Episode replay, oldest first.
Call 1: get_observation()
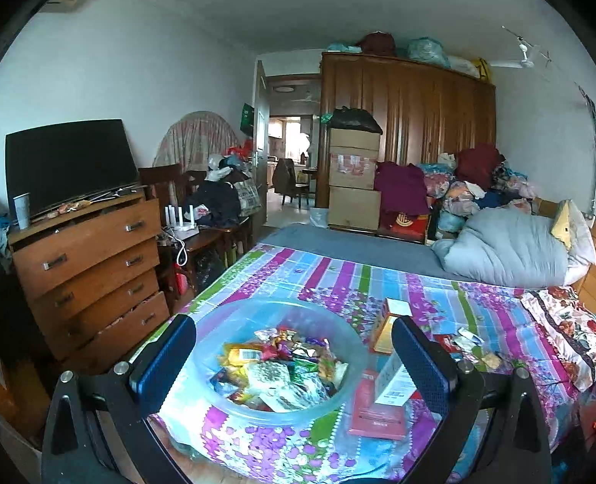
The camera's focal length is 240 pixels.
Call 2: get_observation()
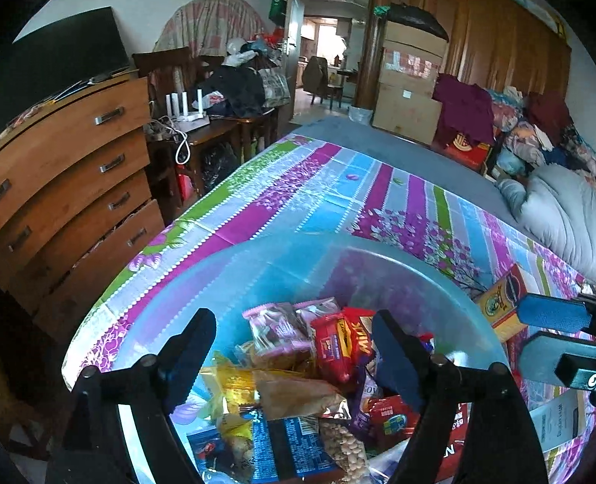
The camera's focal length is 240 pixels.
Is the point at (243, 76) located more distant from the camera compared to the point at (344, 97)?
no
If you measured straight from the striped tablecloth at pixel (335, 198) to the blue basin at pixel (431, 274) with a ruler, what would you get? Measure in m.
0.327 m
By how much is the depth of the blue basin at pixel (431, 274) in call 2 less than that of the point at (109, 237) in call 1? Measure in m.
0.518 m
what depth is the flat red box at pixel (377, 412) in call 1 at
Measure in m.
0.356 m
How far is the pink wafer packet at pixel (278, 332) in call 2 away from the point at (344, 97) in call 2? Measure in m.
4.348 m
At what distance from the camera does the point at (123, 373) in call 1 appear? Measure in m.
0.058 m
